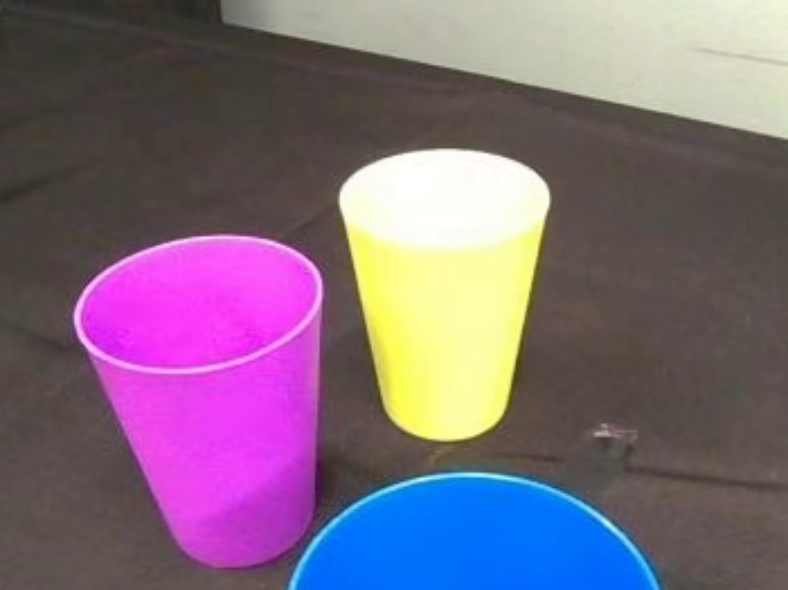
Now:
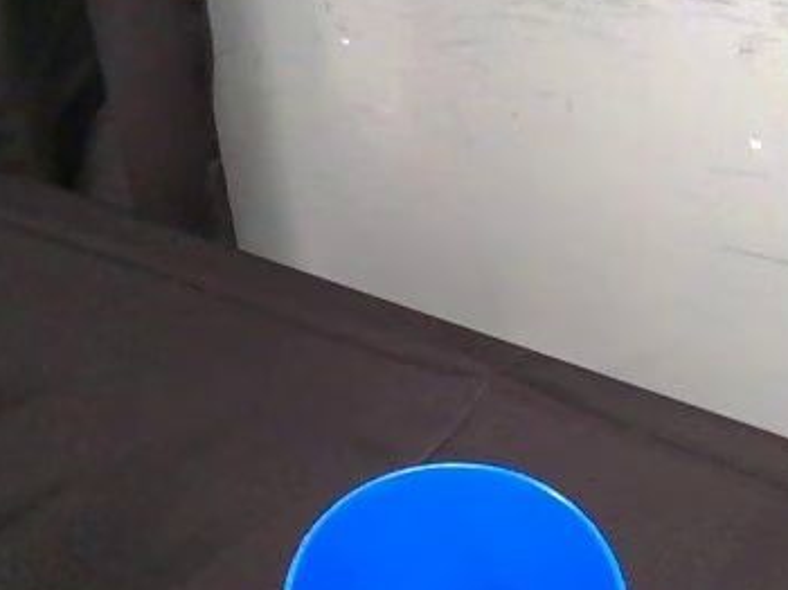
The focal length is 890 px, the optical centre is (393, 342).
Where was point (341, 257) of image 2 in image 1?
hidden
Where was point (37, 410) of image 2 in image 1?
[53, 121]
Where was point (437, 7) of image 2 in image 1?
out of view
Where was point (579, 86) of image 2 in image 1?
out of view
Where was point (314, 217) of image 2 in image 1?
hidden
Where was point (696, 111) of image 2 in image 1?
out of view
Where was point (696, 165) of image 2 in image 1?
out of view
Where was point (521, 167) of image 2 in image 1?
out of view
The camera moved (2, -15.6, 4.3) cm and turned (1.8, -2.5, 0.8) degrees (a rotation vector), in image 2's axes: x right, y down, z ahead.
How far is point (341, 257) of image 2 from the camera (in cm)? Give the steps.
Match in image 1: hidden, so can't triangulate
Depth: about 101.4 cm
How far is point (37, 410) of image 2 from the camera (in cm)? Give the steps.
Match in image 1: (53, 121)
Lens distortion: small
Corrected for the turn = (53, 121) rotated by (-1.8, 2.5, -0.8) degrees = (96, 158)
Disparity in y = 158 - 410 = -252 px
Pixels from centre = 158 - 342 = -184 px
Depth = (focal length * move down - pixels from centre * move ahead) / disparity = (890 * (-15.6) - (-184) * 4.3) / (-252) = (-13884 - (-791.2)) / (-252) = -13092.8 / (-252) = 52.0 cm
